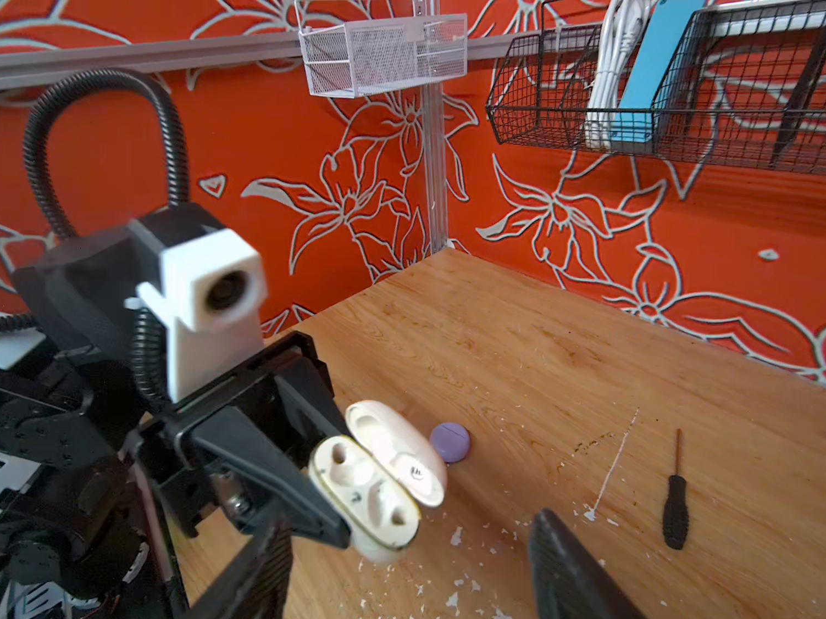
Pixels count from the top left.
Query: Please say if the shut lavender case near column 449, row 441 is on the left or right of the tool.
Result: right
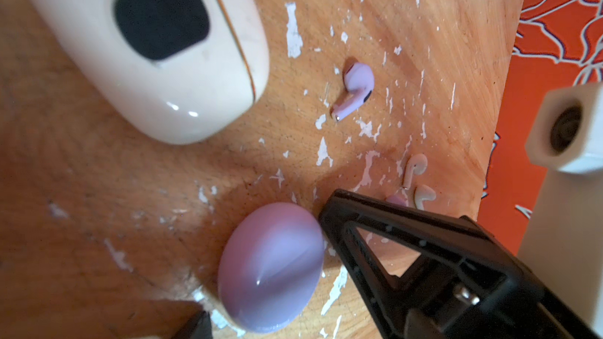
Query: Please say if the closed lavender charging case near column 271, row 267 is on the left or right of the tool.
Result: left
